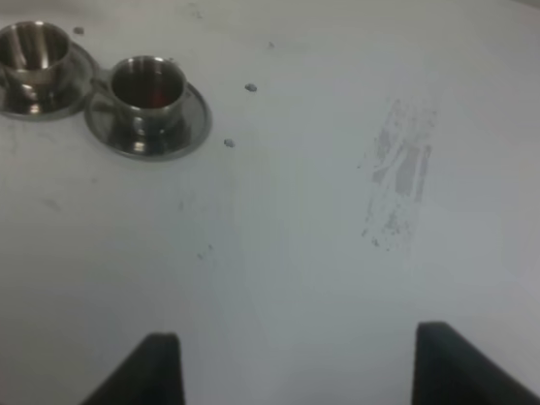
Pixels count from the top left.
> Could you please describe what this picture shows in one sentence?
Two shiny metal cups on round metal saucers sit near the upper left of a pale, scuffed surface, with two dark gripper fingers visible at the bottom edge.
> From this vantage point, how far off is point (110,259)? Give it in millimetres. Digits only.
394
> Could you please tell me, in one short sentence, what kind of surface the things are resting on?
They are resting on a pale, whitish surface with some dark marks and scuffs.
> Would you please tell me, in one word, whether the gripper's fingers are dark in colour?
Yes
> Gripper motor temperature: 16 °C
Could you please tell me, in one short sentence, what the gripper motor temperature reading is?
The gripper motor temperature reading is 16 °C.
